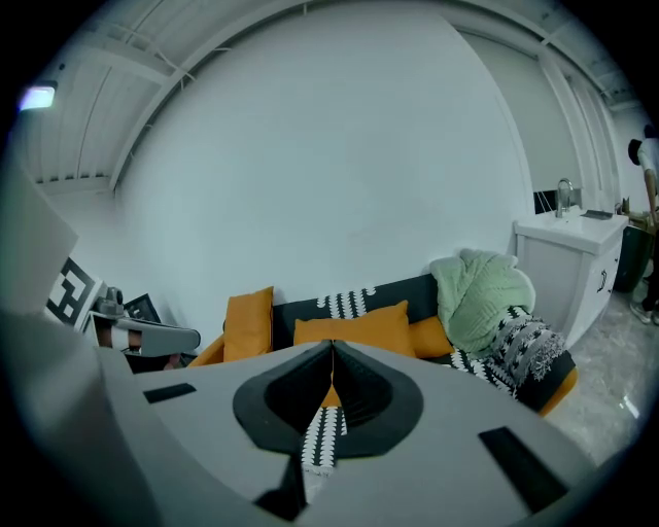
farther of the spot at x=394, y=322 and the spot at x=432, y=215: the spot at x=432, y=215
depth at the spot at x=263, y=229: 31.3 inches
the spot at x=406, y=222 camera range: 26.8 inches
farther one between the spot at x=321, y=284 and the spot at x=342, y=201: the spot at x=321, y=284
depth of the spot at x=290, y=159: 26.7 inches
